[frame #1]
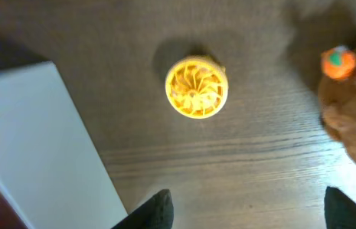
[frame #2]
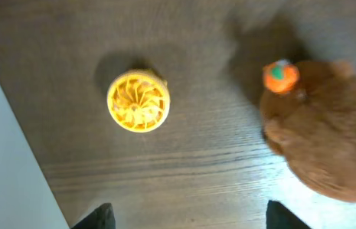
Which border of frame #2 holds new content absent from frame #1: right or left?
right
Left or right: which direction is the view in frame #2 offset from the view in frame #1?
right
